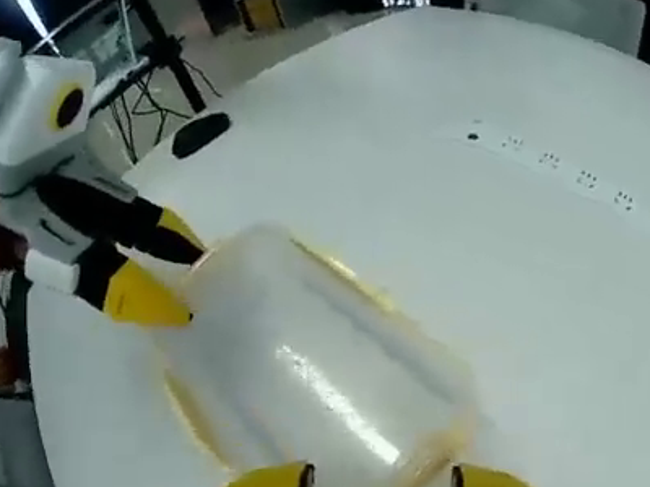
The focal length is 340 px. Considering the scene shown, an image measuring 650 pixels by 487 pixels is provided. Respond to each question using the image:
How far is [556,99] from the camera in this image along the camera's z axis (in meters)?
0.36

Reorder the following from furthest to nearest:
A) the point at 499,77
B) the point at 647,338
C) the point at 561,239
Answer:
the point at 499,77, the point at 561,239, the point at 647,338

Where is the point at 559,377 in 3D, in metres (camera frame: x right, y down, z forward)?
(0.146, 0.080, 0.165)

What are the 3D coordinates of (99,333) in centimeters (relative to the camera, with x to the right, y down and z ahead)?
(-25.8, 8.7, 31.7)

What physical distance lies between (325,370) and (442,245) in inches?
5.12

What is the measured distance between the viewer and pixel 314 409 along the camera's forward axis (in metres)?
0.20

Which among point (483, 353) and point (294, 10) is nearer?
point (483, 353)

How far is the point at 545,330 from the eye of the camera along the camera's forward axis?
188 millimetres

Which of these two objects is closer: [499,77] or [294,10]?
[499,77]

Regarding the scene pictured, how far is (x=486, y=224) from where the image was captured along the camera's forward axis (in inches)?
10.06

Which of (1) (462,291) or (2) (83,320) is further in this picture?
(2) (83,320)

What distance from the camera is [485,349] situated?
0.636ft

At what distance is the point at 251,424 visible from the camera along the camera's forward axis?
0.20m

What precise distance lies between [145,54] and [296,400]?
0.72m

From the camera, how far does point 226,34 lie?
196.20 inches

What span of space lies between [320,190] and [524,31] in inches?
25.78

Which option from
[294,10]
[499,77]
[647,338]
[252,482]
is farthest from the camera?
[294,10]

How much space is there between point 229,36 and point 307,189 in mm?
5843

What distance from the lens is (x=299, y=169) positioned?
1.218 feet

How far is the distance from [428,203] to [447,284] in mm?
85

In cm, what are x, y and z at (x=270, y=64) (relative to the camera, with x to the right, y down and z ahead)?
(-57.2, -175.5, 298.4)

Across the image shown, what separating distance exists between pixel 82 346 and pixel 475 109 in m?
0.54

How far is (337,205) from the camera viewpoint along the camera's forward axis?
0.32m
